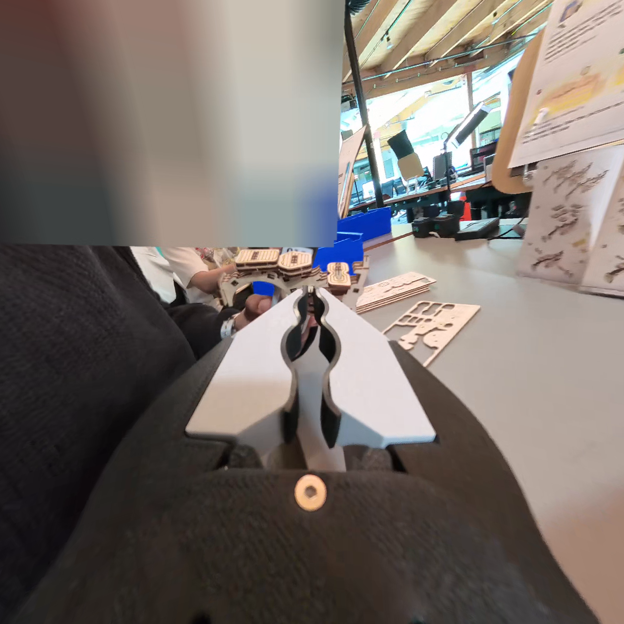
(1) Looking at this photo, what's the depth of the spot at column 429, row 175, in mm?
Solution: approximately 3522 millimeters
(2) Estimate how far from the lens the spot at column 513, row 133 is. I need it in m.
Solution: approximately 0.417 meters
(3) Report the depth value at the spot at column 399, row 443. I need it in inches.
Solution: approximately 2.5 inches
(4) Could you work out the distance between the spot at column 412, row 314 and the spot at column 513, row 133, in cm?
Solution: approximately 33.5 centimeters
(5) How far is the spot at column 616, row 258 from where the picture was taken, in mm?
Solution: approximately 296 millimeters
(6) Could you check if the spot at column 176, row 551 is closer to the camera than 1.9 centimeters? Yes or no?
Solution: no
